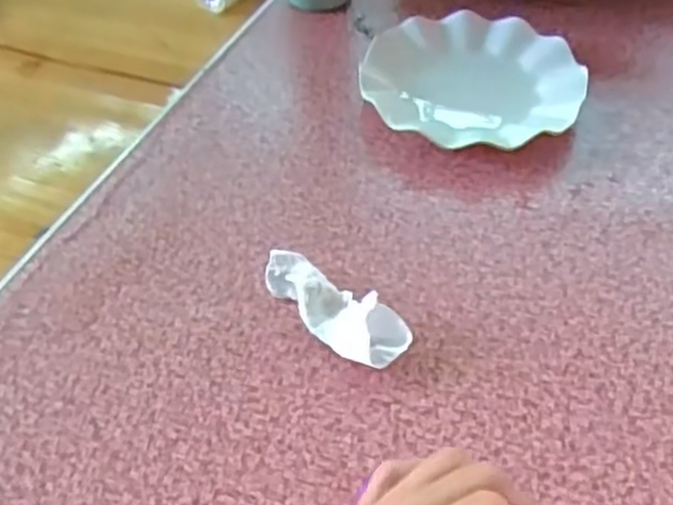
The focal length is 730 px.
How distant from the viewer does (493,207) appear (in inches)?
20.83

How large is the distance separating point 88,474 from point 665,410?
1.071ft

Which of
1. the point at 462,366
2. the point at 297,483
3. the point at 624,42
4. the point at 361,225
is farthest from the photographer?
the point at 624,42

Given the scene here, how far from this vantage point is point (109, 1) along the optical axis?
76.4 cm

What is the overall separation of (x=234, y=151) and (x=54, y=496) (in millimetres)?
284

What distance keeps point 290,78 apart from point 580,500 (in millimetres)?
418

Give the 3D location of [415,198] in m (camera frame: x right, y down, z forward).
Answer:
(0.059, -0.040, 0.536)

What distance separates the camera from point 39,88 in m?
0.666

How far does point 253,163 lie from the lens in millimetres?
564

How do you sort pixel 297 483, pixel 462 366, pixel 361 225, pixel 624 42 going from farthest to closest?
pixel 624 42, pixel 361 225, pixel 462 366, pixel 297 483

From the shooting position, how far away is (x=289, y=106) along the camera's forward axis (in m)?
0.614

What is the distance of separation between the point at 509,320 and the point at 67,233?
309 millimetres

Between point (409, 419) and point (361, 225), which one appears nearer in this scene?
point (409, 419)

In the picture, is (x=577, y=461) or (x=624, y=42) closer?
(x=577, y=461)

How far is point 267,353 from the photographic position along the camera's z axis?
1.483 feet

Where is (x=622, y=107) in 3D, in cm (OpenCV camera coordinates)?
(23.9, -12.2, 60.4)

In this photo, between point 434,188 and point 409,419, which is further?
point 434,188

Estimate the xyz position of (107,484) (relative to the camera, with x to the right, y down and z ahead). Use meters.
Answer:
(-0.124, 0.125, 0.398)

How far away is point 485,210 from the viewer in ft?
1.729

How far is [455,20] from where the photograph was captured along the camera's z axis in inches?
25.66

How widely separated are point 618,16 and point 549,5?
0.065 metres

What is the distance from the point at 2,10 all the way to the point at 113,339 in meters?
0.468

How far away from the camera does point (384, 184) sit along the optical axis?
0.547m
